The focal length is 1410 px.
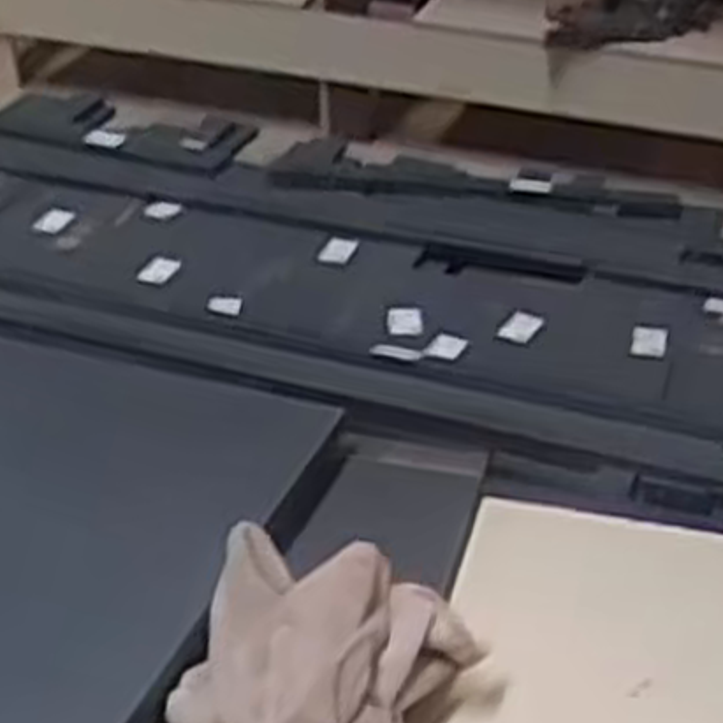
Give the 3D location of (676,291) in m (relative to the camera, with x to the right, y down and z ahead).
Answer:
(0.453, -0.101, 2.037)

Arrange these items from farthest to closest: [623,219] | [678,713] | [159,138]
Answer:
[159,138], [623,219], [678,713]

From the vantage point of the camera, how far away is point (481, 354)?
188.4 centimetres

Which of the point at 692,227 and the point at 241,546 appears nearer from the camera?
the point at 241,546

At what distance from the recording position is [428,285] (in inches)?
81.98

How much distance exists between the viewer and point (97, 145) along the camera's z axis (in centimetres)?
247.6

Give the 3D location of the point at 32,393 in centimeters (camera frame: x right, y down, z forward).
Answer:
(-23.2, 2.3, 101.3)

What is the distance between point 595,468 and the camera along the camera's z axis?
1605mm

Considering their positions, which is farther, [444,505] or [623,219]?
[623,219]

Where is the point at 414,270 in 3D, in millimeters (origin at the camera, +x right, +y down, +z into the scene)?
(79, -135, 2129)

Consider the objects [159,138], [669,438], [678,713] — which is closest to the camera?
[678,713]

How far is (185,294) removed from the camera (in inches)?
82.04

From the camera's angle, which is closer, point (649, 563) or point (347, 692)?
point (347, 692)

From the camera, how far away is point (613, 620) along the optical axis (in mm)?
913

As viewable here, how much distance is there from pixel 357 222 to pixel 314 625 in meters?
1.535

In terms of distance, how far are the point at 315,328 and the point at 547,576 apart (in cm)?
111.0

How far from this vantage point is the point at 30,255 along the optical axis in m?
2.112

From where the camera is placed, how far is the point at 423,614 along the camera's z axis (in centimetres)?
81.3

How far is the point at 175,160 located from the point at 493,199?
0.552 metres

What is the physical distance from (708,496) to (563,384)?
275 millimetres

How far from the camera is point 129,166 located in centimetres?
239.6

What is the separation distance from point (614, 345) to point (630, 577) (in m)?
0.991

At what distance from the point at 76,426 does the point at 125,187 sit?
1.377 metres
